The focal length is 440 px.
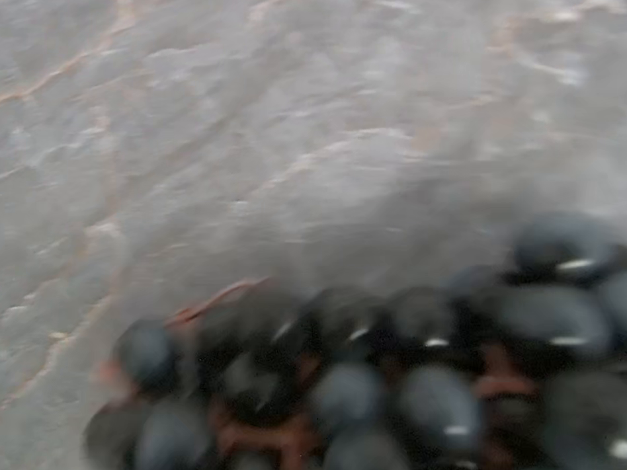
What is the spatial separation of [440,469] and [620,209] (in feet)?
0.325

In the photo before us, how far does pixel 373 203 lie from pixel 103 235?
9.3 cm

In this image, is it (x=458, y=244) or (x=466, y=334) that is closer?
(x=466, y=334)

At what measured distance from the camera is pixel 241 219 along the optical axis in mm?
150

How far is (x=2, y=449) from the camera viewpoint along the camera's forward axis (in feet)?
0.431

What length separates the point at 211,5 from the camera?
6.38 inches

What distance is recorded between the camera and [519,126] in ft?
0.527

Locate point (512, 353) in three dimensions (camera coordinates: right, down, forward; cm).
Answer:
(4.1, 2.4, 11.1)

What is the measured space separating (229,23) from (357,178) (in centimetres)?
7.1

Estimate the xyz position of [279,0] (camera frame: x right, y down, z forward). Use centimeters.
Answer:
(-1.4, -7.9, 16.4)

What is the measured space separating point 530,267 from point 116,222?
0.402ft

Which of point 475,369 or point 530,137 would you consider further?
point 530,137

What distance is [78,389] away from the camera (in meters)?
0.137

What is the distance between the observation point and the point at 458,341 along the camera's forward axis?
115 millimetres

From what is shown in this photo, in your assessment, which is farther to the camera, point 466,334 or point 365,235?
point 365,235

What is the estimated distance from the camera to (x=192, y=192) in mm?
151

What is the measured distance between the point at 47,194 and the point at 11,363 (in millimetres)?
60

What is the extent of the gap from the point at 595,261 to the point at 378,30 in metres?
0.092

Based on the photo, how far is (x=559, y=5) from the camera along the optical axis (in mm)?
168

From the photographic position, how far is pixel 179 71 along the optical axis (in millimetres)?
157

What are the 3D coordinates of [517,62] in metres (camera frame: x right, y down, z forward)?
(0.060, -0.051, 0.164)
